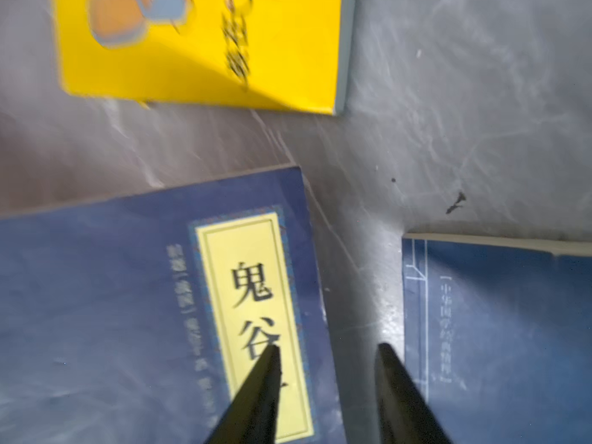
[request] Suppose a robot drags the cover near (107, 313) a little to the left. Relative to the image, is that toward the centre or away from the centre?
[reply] Away from the centre
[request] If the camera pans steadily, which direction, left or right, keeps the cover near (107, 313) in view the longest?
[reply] Left
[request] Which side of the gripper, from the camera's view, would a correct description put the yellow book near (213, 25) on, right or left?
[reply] Left
